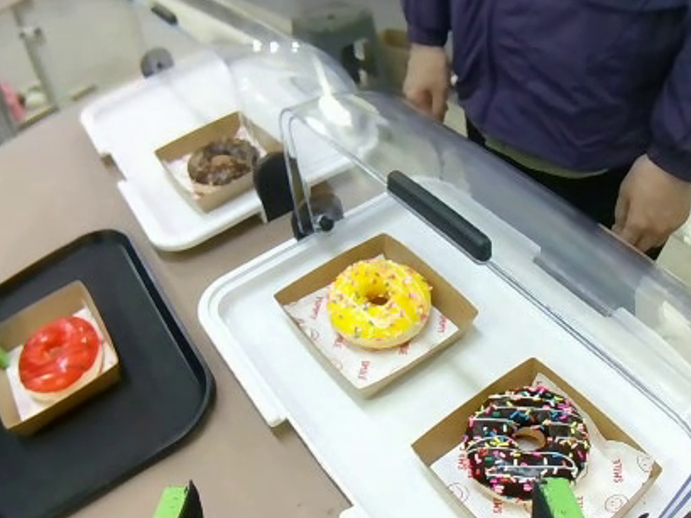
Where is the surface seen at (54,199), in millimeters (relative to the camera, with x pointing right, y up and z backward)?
(-416, 89, -806)

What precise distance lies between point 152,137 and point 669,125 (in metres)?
0.692

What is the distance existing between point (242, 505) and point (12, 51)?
2.661 metres

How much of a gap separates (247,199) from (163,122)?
28.3 centimetres

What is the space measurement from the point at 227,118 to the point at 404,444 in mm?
539

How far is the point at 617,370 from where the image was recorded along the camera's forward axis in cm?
46.9

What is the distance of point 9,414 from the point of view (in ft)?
1.730

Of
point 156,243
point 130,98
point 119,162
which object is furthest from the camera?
point 130,98

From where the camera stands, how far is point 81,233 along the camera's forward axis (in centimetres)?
73.9

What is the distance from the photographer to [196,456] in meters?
0.489

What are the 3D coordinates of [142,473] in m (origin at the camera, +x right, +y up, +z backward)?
(-0.177, -0.180, -0.483)

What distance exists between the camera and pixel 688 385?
17.34 inches

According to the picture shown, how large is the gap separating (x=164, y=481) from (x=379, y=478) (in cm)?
18.2

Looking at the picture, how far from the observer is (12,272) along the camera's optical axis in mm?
711

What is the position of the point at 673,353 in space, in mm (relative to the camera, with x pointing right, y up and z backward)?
(272, -76, -453)

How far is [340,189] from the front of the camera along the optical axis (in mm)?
682

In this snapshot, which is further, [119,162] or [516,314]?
[119,162]

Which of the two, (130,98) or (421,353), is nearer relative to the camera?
(421,353)

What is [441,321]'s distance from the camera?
541 mm

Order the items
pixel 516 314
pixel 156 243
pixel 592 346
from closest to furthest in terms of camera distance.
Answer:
1. pixel 592 346
2. pixel 516 314
3. pixel 156 243

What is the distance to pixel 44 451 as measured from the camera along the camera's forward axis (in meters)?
0.514

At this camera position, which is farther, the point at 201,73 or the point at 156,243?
the point at 201,73

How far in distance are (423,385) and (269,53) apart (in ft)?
1.162
